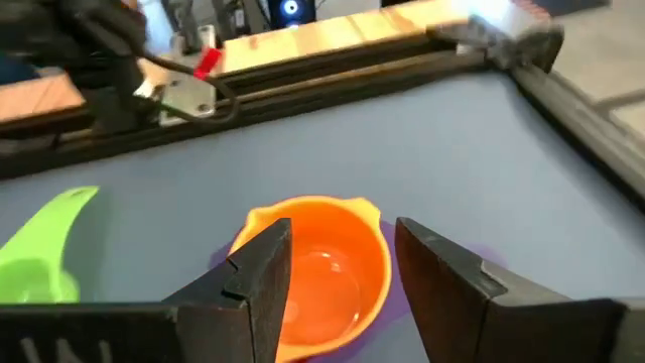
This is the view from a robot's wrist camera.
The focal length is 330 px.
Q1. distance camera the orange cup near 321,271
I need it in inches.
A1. 7.6 inches

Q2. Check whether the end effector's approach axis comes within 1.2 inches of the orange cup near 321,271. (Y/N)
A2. N

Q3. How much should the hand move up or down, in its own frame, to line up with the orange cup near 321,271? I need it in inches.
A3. down by 2.4 inches

